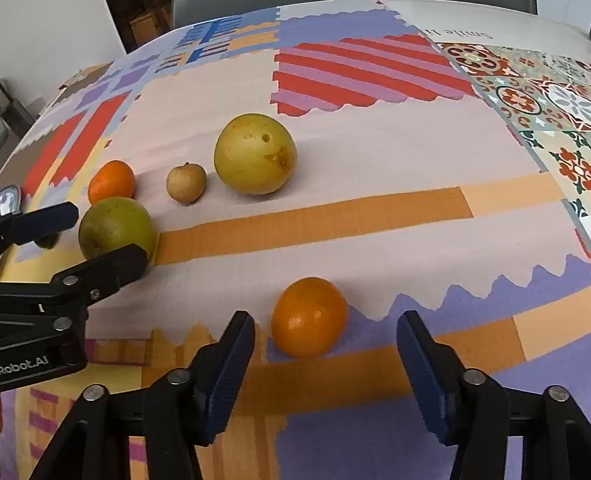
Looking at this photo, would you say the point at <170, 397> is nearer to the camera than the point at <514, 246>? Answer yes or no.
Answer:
yes
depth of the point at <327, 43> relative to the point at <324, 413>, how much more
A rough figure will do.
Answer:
8 inches
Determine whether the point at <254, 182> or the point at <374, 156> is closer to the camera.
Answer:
the point at <254, 182>
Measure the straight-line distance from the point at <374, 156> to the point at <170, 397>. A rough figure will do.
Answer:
7 inches
